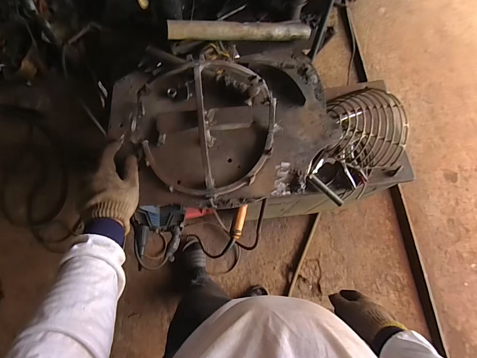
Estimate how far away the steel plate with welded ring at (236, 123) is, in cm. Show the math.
Opposite edges: (107, 134), (340, 134)
Actual size ~ 39.8 cm
Size in pixels = 340 - 107 = 233 px
Focal length ~ 290 px
Distance from the camera = focal length * actual size / size in pixels = 290 * 39.8 / 233 = 49.5 cm
